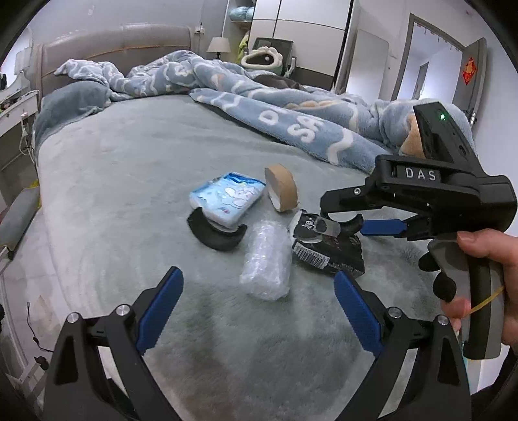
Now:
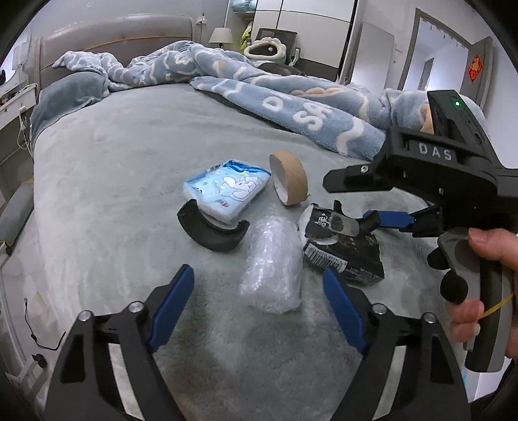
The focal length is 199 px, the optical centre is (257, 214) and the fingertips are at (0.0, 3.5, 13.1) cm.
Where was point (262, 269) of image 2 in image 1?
[257, 262]
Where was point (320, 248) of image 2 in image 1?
[306, 246]
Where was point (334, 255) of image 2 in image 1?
[318, 252]
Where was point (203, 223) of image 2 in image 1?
[208, 228]
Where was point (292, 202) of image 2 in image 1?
[284, 209]
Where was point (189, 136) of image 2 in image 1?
[192, 149]
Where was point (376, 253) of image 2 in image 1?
[358, 252]
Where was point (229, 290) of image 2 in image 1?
[231, 281]
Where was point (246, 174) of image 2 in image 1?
[244, 184]
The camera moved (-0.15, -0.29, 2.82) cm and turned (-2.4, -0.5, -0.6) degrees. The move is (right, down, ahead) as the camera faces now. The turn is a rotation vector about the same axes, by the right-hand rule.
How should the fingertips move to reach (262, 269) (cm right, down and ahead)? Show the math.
Match in image 1: (257, 262)
Lens distortion: small
Corrected for the turn = (257, 262) rotated by (2.4, 0.5, 0.6) degrees = (258, 253)
Parallax in y = 253 − 269 = -16 px
Pixels from centre = 253 − 214 = 39 px
Depth = (focal length × move down − pixels from centre × move ahead) / parallax = (199 × (-0.29) − 39 × 2.82) / (-16) = (-57.71 − 109.98) / (-16) = -167.69 / (-16) = 10.5 cm
Right of the camera = (x − centre x) × depth / focal length = (262 − 257) × 10.5 / 199 = 0.3 cm
Down from the camera = (y − centre y) × depth / focal length = (269 − 214) × 10.5 / 199 = 2.9 cm
Offset = (right, down, depth) − fingertips = (0.3, 2.9, 10.5) − (0.0, 3.5, 13.1) = (0.3, -0.6, -2.6) cm
Between the fingers? maybe
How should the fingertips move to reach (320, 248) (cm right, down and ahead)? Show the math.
Match in image 1: (306, 246)
Lens distortion: too large to triangulate
Depth by eye ≈ 12.0 cm
Right of the camera ≈ 4.0 cm
Down from the camera ≈ 2.1 cm
Offset = (right, down, depth) − fingertips = (4.0, 2.1, 12.0) − (0.0, 3.5, 13.1) = (4.0, -1.4, -1.1) cm
Between the fingers? maybe
